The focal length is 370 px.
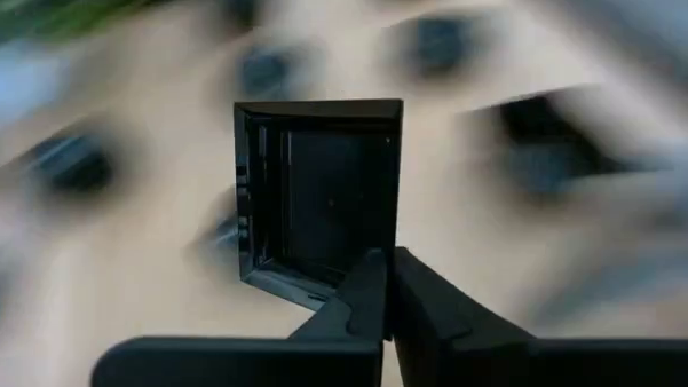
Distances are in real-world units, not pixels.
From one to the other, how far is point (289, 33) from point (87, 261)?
30.4 centimetres

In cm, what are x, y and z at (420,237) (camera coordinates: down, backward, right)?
(3.1, -26.0, 5.4)

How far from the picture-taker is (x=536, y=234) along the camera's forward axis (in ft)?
0.830

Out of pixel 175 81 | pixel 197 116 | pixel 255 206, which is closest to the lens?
pixel 255 206

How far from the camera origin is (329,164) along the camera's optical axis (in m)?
0.126

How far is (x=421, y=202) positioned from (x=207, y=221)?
0.164m

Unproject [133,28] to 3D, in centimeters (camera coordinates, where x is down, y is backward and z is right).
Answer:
(-20.7, -46.3, -26.3)

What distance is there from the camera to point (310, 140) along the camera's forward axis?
127mm

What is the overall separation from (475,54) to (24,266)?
0.430 meters

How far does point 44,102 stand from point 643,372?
19.97 inches

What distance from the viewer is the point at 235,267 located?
26.1 cm

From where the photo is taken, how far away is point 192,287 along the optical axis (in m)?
0.255

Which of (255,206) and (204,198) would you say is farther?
(204,198)

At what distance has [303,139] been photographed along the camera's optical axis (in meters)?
0.128

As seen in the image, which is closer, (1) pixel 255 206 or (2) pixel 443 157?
(1) pixel 255 206

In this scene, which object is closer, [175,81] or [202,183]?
[202,183]

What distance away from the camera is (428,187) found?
28.4 centimetres

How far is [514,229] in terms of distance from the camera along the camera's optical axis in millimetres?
256

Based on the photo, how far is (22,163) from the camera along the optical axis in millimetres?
342

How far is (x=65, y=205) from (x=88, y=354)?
0.446ft

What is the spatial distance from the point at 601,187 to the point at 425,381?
0.267m

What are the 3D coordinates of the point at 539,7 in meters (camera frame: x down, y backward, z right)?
(-0.203, -0.403, 0.214)

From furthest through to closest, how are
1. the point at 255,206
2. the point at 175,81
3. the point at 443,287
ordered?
the point at 175,81, the point at 255,206, the point at 443,287
